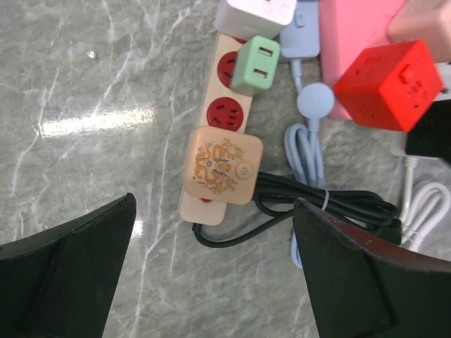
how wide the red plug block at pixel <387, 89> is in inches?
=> 3.2 in.
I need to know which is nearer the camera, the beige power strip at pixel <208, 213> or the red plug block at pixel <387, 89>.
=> The red plug block.
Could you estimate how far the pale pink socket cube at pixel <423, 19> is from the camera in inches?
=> 9.7 in.
